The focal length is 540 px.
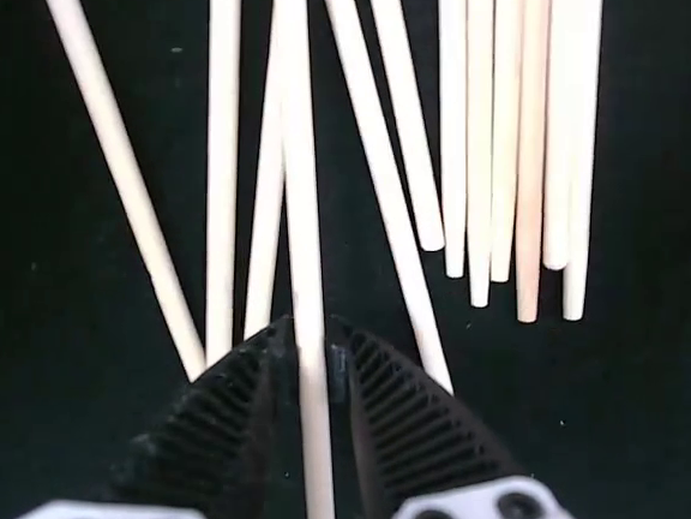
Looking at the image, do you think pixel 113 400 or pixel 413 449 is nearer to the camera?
pixel 413 449

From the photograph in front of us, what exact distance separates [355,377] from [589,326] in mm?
70

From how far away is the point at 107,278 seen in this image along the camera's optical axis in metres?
0.130

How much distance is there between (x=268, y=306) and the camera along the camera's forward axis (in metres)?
0.135

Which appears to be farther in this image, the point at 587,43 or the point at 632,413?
the point at 632,413

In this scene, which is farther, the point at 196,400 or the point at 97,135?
the point at 97,135

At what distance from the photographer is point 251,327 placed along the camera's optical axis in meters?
0.136

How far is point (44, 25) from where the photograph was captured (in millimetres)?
114

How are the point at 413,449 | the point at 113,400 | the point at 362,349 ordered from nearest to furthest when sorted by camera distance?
the point at 413,449 < the point at 362,349 < the point at 113,400

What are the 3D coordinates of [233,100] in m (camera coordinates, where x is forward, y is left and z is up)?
(0.118, 0.024, 0.034)

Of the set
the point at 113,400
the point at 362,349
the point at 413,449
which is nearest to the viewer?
the point at 413,449

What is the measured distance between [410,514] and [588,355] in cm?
9.1

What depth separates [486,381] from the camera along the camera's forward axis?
14.5cm

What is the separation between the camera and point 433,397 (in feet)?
0.333

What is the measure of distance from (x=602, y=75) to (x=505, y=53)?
0.024 meters

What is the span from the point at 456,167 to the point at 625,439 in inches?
3.69

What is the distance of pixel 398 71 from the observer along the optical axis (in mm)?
119

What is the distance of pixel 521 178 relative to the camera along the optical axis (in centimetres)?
12.9

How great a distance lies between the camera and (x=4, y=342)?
0.132 m

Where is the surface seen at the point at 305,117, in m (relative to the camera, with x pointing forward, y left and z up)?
(0.108, 0.008, 0.028)

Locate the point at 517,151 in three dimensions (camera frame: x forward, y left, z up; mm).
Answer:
(128, -40, 25)

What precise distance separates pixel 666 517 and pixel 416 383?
0.378 feet
